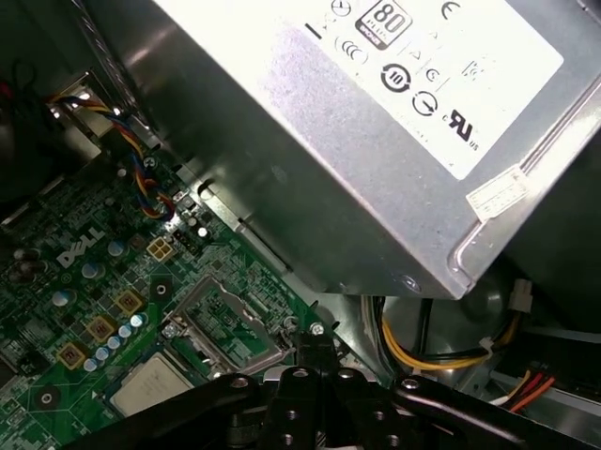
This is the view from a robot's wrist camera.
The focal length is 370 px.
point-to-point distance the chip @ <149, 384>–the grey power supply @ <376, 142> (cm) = 17.3
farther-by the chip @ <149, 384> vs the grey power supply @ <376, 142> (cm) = 11.1
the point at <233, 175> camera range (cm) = 14.8
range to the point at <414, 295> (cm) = 9.3
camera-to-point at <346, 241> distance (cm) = 10.0
